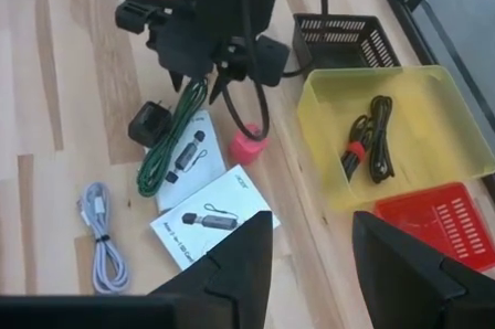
Input: Where, left or right, would the small black slotted basket at pixel (346, 43) be in a top-bottom flipped copy of the picture?
a. right b. left
Output: a.
Input: Suppose the robot wants the small black slotted basket at pixel (346, 43) dead centre in its view. Should it rotate the camera right or left?
a. left b. right
Output: b.
